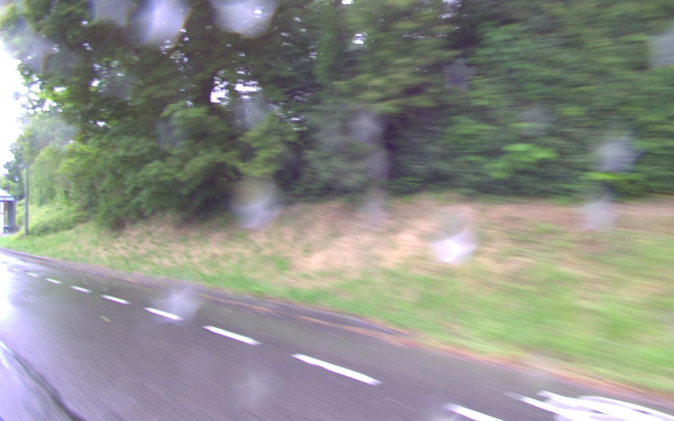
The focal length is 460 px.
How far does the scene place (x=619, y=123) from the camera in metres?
6.45

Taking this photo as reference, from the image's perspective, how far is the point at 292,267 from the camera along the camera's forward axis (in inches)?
360

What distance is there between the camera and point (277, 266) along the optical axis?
30.6 feet

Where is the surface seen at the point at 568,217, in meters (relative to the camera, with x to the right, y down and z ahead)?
(3.47, 0.10, 6.75)

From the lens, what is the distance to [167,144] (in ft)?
42.6

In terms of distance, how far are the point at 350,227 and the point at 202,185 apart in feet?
17.0

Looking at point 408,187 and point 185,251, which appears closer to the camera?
point 408,187

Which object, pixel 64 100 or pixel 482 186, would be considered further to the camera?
pixel 64 100

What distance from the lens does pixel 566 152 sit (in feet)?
23.1

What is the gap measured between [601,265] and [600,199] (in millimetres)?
1436

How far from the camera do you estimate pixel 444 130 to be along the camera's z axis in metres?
8.55

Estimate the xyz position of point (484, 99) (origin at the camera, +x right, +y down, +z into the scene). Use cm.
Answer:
(250, -182, 766)

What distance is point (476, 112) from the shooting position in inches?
313

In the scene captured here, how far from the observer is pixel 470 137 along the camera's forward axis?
26.3ft

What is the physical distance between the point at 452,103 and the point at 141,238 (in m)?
11.6

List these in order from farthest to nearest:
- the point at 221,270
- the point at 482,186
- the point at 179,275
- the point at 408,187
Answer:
1. the point at 179,275
2. the point at 221,270
3. the point at 408,187
4. the point at 482,186

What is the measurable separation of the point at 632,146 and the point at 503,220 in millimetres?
2114

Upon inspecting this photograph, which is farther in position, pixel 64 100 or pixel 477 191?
pixel 64 100

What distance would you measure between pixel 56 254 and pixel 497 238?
15.8 metres

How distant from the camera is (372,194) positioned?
9651 millimetres

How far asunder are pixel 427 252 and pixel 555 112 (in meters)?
2.97

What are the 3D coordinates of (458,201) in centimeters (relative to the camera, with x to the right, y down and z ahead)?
(225, -17, 847)

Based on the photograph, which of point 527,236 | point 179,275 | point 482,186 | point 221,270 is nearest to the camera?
point 527,236
